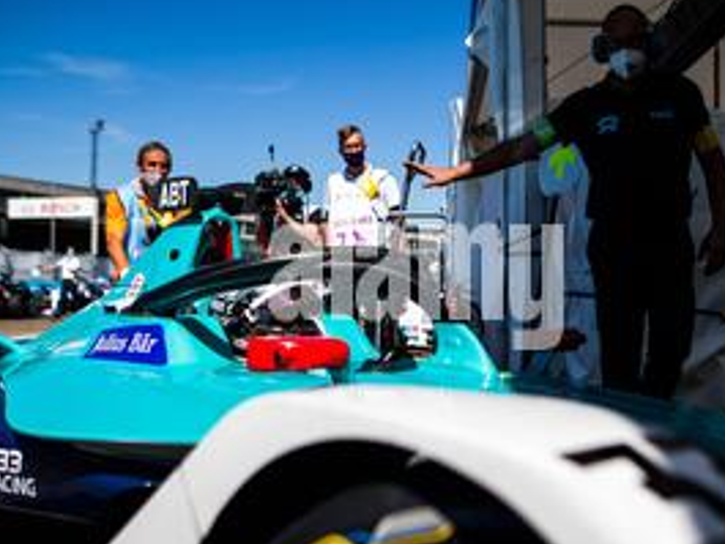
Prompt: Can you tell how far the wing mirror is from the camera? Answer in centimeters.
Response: 174 cm

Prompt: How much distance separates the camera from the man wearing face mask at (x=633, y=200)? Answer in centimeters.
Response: 274 cm

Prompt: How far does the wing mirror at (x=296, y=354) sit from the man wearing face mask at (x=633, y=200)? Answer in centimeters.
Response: 150 cm

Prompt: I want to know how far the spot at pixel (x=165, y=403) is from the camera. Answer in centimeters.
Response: 161 cm

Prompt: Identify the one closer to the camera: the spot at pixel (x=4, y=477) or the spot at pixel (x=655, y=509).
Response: the spot at pixel (x=655, y=509)

